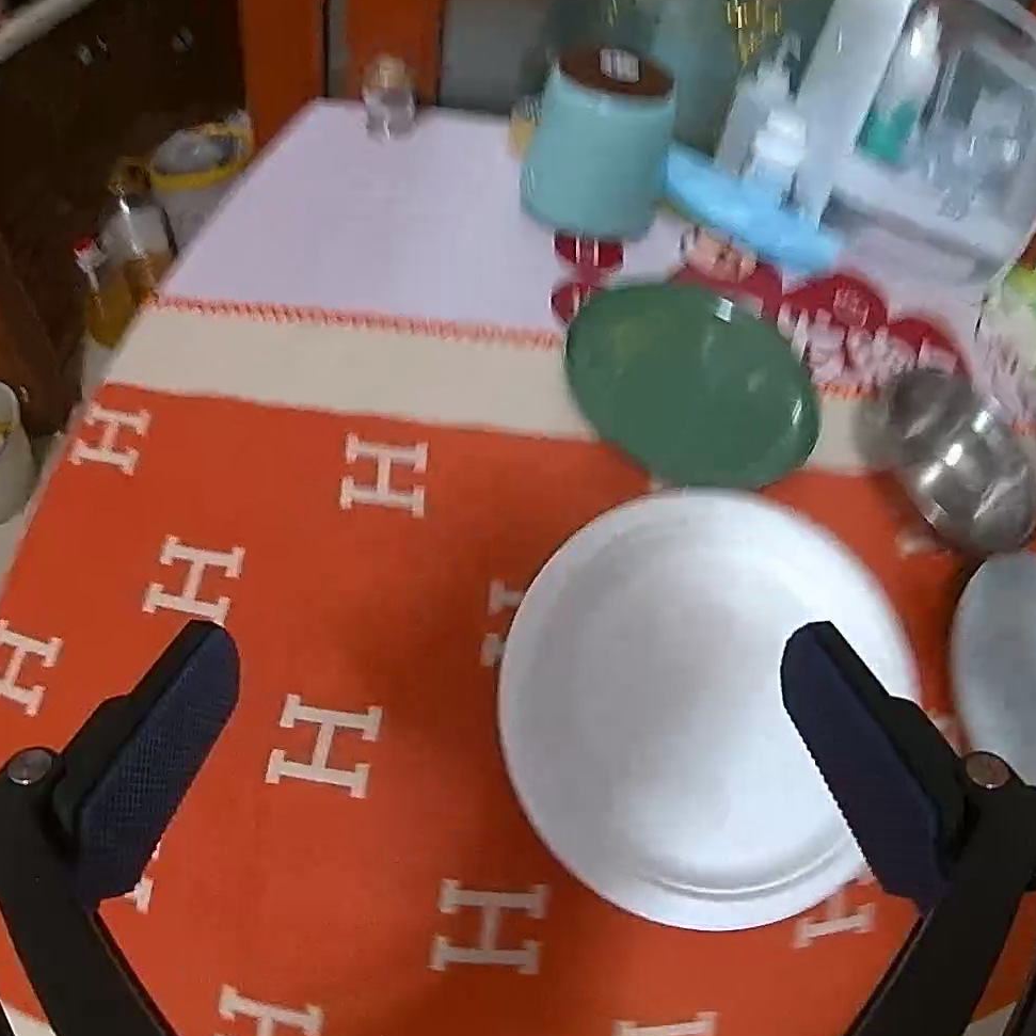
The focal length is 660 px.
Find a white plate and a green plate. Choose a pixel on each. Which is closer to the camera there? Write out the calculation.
White plate: pixel (659, 766), depth ≈ 27.6 cm
Green plate: pixel (678, 377), depth ≈ 42.1 cm
Compare the depths: 27.6 < 42.1
Closer to the camera: white plate
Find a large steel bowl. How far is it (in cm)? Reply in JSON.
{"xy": [944, 439], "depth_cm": 40.2}
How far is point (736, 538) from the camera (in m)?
0.34
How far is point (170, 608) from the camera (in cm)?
29.3
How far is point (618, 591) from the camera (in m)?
0.32
